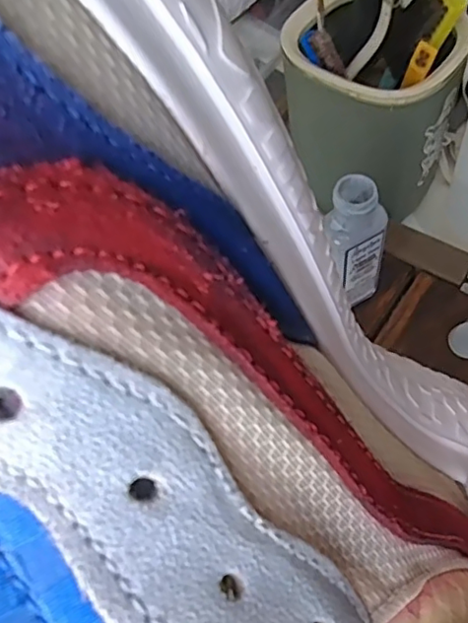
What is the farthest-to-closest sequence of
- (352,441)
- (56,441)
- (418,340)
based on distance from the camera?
(418,340) → (352,441) → (56,441)

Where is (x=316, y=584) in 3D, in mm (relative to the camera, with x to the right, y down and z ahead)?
(12, 40, 78)

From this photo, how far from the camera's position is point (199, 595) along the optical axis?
6.6 cm

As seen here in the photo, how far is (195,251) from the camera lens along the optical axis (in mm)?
83

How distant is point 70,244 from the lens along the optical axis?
0.235ft

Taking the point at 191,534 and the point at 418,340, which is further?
the point at 418,340

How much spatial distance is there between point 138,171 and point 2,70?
0.018 m

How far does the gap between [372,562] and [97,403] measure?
0.057m

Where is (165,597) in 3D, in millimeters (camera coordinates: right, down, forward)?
(-8, 33, 64)

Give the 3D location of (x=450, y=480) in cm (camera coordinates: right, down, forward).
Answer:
(5.6, 4.4, 13.8)

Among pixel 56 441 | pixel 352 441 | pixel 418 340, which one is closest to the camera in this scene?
pixel 56 441

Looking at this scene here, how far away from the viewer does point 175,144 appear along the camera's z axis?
9.1cm

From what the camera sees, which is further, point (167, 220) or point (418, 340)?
point (418, 340)

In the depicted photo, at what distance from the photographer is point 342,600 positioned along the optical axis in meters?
0.081

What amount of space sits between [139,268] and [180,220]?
0.010 metres

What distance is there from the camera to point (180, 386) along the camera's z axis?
0.075 meters

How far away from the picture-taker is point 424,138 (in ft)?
1.411

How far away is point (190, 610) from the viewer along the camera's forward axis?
65mm

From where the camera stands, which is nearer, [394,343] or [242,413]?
[242,413]

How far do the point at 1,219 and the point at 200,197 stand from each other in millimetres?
29

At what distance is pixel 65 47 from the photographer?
3.26 inches

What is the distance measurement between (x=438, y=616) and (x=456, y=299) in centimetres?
35.2
